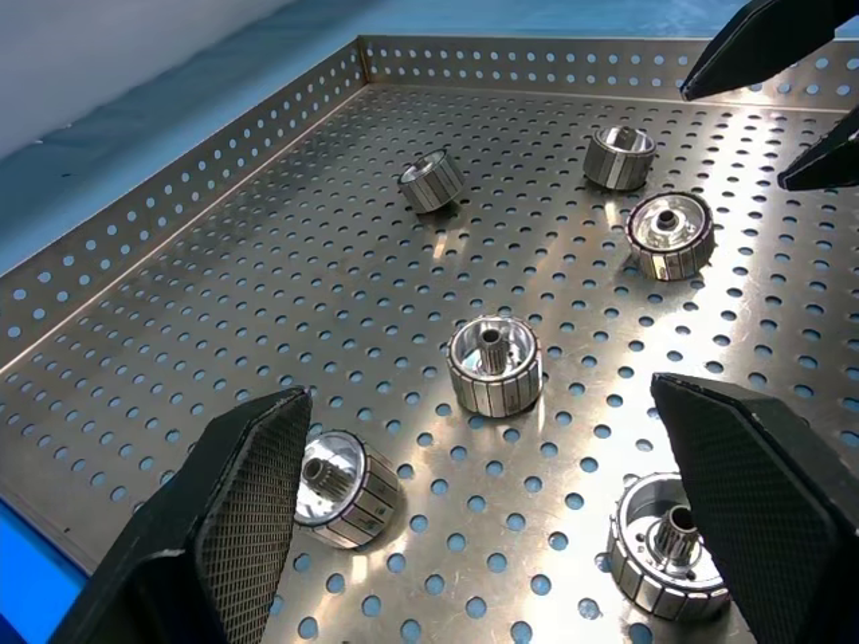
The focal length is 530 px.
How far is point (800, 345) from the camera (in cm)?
20.6
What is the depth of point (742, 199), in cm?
27.2
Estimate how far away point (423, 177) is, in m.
0.299
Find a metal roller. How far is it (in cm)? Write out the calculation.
Pixel: (622, 153)
Opposite edges: (588, 147), (649, 167)
Apparent span = sqrt((649 - 588)**2 + (167 - 147)**2) = 64 px
Actual span ~ 3.5 cm
Distance from the camera = focal length * actual span / apparent span = 530 * 3.5 / 64 = 29.0 cm
